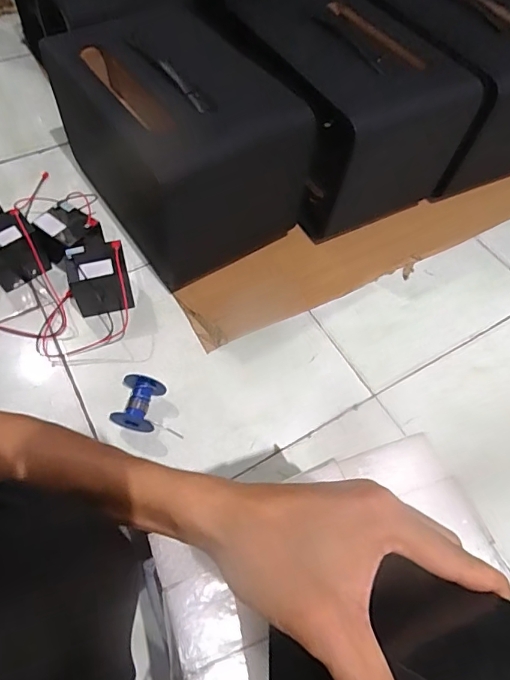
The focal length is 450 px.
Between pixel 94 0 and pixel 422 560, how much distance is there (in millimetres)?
1254

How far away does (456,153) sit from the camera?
81.2cm

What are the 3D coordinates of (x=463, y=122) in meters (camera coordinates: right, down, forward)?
(0.346, -0.367, 0.755)

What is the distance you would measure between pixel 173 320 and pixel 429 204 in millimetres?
572

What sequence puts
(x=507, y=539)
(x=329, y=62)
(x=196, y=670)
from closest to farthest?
1. (x=196, y=670)
2. (x=507, y=539)
3. (x=329, y=62)

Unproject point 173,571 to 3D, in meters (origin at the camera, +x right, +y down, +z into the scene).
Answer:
(-0.053, 0.144, 0.291)

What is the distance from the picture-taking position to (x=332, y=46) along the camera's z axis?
71.4 centimetres

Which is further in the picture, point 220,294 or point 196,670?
point 220,294

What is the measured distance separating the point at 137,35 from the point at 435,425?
0.78 metres

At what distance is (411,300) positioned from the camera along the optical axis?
824 mm

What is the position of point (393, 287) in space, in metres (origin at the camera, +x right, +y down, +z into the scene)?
(0.248, -0.100, 0.834)

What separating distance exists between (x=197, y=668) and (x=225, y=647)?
1.9 centimetres

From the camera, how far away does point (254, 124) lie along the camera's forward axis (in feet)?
2.05

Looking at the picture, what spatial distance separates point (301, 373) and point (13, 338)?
0.47 metres

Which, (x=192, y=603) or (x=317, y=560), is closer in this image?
(x=317, y=560)

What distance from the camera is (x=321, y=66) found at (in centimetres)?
72.3

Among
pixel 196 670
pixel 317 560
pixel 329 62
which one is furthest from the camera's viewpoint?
pixel 329 62

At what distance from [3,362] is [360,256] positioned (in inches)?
25.37

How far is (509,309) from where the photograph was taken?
82.9 centimetres

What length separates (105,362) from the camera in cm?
70.6

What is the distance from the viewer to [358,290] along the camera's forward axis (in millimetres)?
823

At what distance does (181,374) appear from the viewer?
2.353 feet
